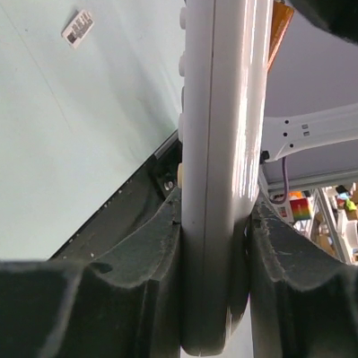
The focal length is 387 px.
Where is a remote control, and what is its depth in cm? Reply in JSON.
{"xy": [222, 89], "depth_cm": 9.0}
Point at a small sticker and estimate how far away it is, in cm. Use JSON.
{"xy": [78, 27], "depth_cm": 49.5}
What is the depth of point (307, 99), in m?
0.855
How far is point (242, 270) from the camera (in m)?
0.110
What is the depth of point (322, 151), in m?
0.909
